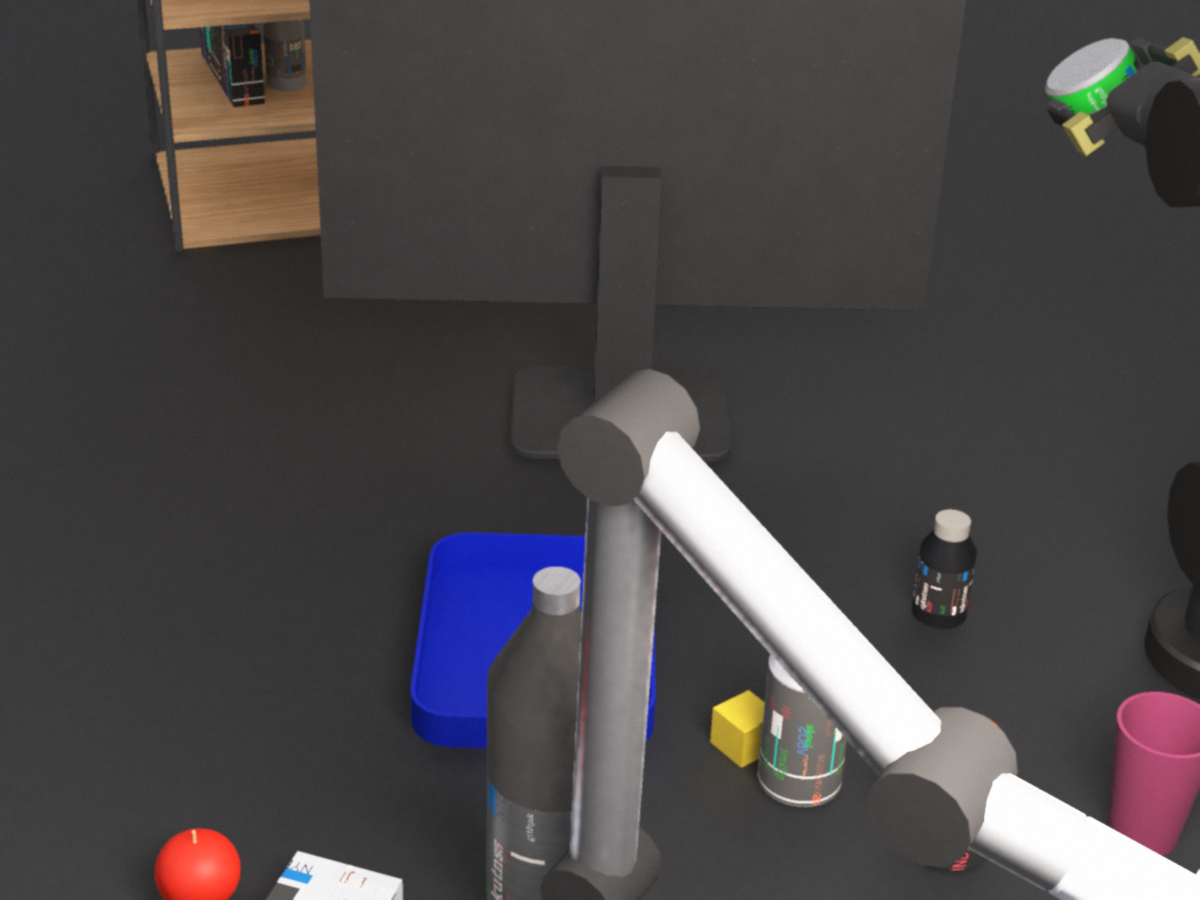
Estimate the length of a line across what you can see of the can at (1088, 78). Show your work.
Actual span ≈ 8.1 cm
Opposite edges: (1067, 104), (1121, 40)
Span in pixels = √((1121 − 1067)² + (104 − 40)²) = 84 px
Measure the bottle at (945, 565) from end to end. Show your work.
Actual span ≈ 10.7 cm
Opposite edges: (936, 627), (954, 510)
Span in pixels = √((954 − 936)² + (627 − 510)²) = 118 px
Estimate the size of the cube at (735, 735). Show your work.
Actual span ≈ 5.2 cm
Opposite edges: (733, 760), (739, 695)
Span in pixels = √((739 − 733)² + (760 − 695)²) = 65 px
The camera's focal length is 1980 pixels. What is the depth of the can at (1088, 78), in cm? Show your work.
Depth = focal length × actual span / span in pixels = 1980 × 8.1 / 84 = 190.9 cm
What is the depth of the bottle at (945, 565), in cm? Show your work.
Depth = focal length × actual span / span in pixels = 1980 × 10.7 / 118 = 179.5 cm
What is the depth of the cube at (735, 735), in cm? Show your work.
Depth = focal length × actual span / span in pixels = 1980 × 5.2 / 65 = 158.4 cm
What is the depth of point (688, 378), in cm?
206.9
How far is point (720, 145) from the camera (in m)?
1.85
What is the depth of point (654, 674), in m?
1.62
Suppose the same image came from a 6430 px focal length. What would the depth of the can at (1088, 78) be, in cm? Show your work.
Depth = focal length × actual span / span in pixels = 6430 × 8.1 / 84 = 620.0 cm
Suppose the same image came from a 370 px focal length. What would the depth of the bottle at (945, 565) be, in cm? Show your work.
Depth = focal length × actual span / span in pixels = 370 × 10.7 / 118 = 33.6 cm
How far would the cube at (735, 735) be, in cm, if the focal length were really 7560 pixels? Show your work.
Depth = focal length × actual span / span in pixels = 7560 × 5.2 / 65 = 604.8 cm
